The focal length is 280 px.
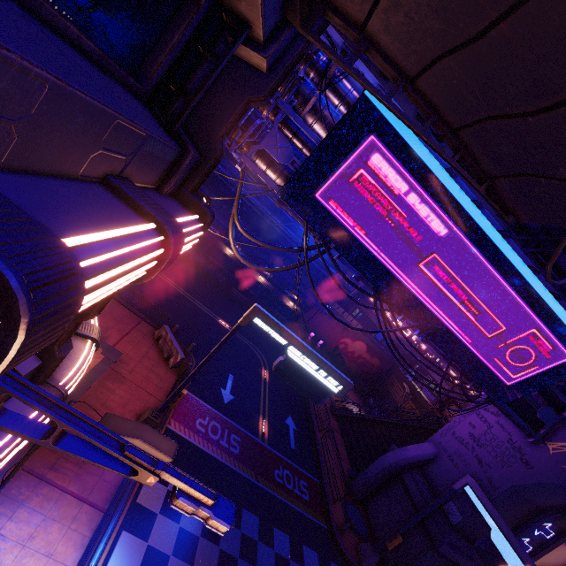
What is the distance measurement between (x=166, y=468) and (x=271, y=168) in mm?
9943

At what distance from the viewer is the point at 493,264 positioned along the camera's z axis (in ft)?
33.6

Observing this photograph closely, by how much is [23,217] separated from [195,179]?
10.8ft

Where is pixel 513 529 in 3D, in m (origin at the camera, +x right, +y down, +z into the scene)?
(12.10, 12.94, 14.87)

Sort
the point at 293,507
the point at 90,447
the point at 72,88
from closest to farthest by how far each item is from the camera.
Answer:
the point at 72,88 → the point at 90,447 → the point at 293,507

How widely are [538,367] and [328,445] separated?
48.7 ft

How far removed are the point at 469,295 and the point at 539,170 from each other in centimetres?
909

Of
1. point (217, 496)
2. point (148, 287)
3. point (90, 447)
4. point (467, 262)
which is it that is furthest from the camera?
point (148, 287)

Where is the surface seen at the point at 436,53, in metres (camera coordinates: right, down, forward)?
(1.60, -2.39, 2.95)

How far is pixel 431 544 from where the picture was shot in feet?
47.9

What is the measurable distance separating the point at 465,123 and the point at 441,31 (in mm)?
1144

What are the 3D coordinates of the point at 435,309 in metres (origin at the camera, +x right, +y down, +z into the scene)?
(6.19, 1.06, 11.48)

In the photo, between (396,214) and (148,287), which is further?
(148,287)

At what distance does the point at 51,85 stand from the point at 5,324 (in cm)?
138

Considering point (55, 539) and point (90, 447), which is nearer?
point (90, 447)

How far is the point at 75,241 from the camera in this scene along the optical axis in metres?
1.69

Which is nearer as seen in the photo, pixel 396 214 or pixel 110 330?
pixel 396 214

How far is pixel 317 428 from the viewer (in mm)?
22297

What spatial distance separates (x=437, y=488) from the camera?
1648cm

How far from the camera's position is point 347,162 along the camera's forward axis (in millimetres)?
9422

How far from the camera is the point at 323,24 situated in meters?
3.98

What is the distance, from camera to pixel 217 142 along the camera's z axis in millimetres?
4293

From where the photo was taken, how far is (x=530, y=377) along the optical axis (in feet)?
40.3
